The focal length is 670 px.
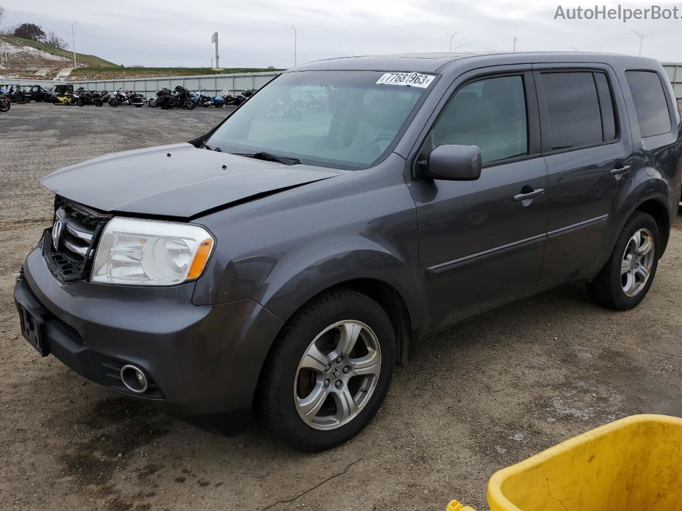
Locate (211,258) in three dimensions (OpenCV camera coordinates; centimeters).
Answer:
(-50, 1, 256)

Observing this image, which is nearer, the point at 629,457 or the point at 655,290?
the point at 629,457

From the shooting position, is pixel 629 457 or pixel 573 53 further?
pixel 573 53

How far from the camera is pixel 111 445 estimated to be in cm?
312

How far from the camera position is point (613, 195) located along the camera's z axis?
4.39m

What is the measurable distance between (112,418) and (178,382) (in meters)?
1.00

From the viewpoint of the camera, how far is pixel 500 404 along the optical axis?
3556mm

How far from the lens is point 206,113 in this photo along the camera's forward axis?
32.0 meters

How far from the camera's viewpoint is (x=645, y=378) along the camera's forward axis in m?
3.89

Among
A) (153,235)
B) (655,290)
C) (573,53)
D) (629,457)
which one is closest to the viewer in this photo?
(629,457)

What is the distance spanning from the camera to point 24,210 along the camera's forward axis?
819 cm

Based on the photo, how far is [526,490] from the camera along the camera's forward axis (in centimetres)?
182

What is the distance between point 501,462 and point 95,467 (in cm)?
183

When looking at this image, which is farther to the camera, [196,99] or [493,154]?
[196,99]

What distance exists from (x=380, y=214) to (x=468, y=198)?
24.4 inches

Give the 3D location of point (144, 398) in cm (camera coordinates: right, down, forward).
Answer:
(-77, 56, 262)

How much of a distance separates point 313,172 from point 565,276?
2003mm

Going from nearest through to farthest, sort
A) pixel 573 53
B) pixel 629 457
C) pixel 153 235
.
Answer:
pixel 629 457 < pixel 153 235 < pixel 573 53

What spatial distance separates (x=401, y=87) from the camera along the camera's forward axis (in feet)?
11.6

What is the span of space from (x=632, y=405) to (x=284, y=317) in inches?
82.0

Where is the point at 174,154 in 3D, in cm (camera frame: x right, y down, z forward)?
(-92, -56, 371)

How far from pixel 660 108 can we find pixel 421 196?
2809 millimetres

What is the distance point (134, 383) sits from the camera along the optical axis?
2.64 metres
